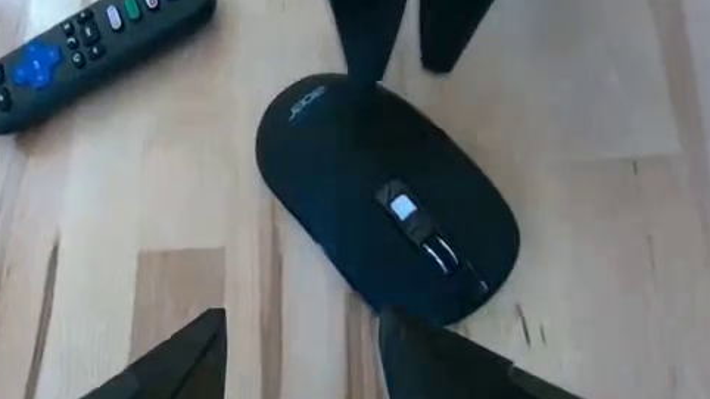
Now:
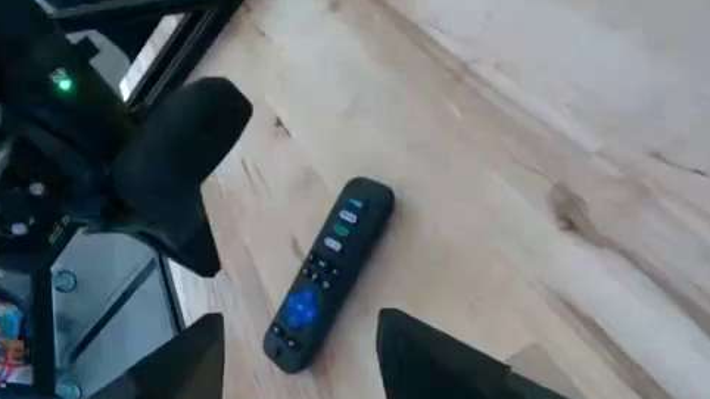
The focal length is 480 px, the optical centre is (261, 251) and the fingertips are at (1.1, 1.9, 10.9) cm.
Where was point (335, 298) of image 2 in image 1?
[86, 81]
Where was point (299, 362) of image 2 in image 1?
[4, 125]
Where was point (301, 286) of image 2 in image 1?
[50, 40]
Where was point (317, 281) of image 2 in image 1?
[71, 47]
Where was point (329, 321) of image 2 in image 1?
[65, 101]
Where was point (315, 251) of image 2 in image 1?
[92, 11]
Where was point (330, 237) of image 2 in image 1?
[116, 8]
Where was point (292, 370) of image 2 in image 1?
out of view
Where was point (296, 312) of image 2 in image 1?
[29, 67]
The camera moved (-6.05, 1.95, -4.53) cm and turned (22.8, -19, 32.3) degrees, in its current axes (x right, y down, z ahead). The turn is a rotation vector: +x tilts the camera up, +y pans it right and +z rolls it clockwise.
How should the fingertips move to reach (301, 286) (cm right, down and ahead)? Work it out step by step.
In image 1: (50, 40)
Lens distortion: small
Without the rotation = (50, 40) rotated by (-22.8, 19, -32.3) degrees = (203, 327)
Parallax in x = 203 - 301 = -98 px
Pixels from centre = 203 - 261 = -58 px
Depth = (focal length · move right - pixels from centre · move ahead) / parallax = (480 · (-6.05) - (-58) · (-4.53)) / (-98) = (-2904 - 262.74) / (-98) = -3166.74 / (-98) = 32.3 cm
Right of the camera = (x - centre x) · depth / focal length = (301 - 261) · 32.3 / 480 = 2.7 cm
Down from the camera = (y - centre y) · depth / focal length = (286 - 251) · 32.3 / 480 = 2.4 cm
Offset = (right, down, depth) - fingertips = (2.7, 2.4, 32.3) - (1.1, 1.9, 10.9) = (1.6, 0.5, 21.4) cm
Between the fingers? no
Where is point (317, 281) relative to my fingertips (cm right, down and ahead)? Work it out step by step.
In image 1: (71, 47)
Lens distortion: small
Without the rotation = (71, 47) rotated by (-22.8, 19, -32.3) degrees = (220, 322)
Parallax in x = 220 - 317 = -97 px
Pixels from centre = 220 - 261 = -41 px
Depth = (focal length · move right - pixels from centre · move ahead) / parallax = (480 · (-6.05) - (-41) · (-4.53)) / (-97) = (-2904 - 185.73) / (-97) = -3089.73 / (-97) = 31.9 cm
Right of the camera = (x - centre x) · depth / focal length = (317 - 261) · 31.9 / 480 = 3.7 cm
Down from the camera = (y - centre y) · depth / focal length = (281 - 251) · 31.9 / 480 = 2.0 cm
Offset = (right, down, depth) - fingertips = (3.7, 2.0, 31.9) - (1.1, 1.9, 10.9) = (2.6, 0.1, 21.0) cm
Between the fingers? no
